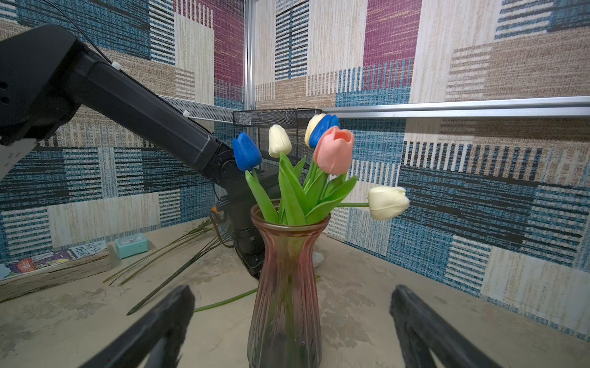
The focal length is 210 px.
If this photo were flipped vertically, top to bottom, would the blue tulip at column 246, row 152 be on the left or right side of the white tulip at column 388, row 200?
left
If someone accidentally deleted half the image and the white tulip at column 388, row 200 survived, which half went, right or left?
left
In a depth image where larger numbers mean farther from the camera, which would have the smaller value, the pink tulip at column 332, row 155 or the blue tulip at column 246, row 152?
the pink tulip
